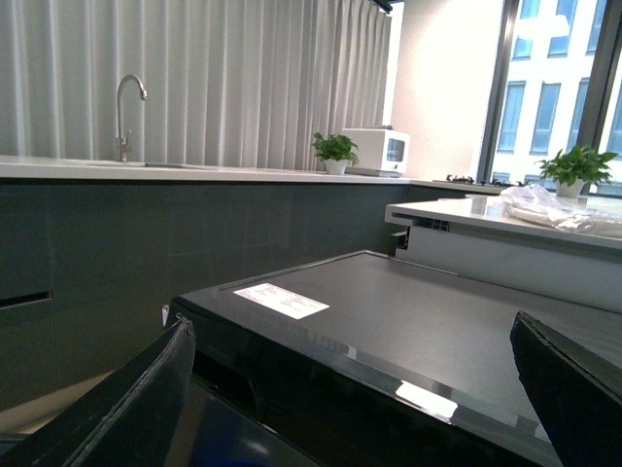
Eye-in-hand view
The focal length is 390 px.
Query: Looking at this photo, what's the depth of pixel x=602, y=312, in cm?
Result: About 61.8 cm.
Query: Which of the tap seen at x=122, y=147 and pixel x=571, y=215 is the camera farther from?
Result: The tap seen at x=122, y=147.
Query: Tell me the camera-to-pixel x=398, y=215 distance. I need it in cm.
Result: About 86.7 cm.
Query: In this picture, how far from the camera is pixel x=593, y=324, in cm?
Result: About 56.6 cm.
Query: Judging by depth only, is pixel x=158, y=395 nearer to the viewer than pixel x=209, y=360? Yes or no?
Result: Yes.
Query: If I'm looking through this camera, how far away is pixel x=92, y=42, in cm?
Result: About 158.1 cm.
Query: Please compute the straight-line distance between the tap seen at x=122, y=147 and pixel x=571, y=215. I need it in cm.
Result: About 168.6 cm.
